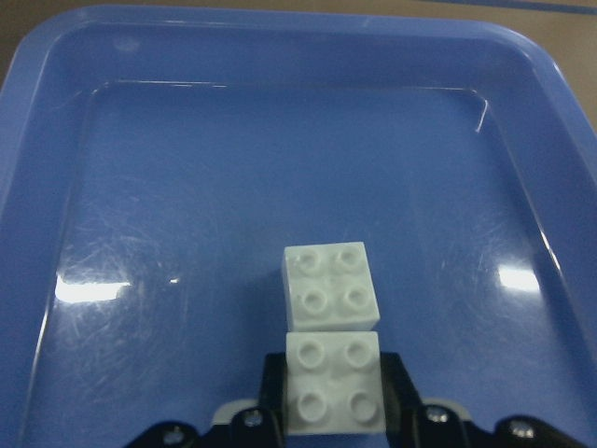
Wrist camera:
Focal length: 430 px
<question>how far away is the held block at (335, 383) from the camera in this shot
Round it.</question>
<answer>The held block at (335, 383) sits 6 inches from the camera.</answer>
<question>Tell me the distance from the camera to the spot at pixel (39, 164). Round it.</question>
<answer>By my estimate, the spot at pixel (39, 164) is 7 inches from the camera.</answer>
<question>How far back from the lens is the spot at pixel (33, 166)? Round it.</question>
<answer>The camera is separated from the spot at pixel (33, 166) by 7 inches.</answer>
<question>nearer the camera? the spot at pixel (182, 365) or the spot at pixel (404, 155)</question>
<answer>The nearer to the camera, of the spot at pixel (182, 365) and the spot at pixel (404, 155), is the spot at pixel (182, 365).</answer>
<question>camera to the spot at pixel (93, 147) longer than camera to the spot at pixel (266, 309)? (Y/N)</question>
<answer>Y.</answer>
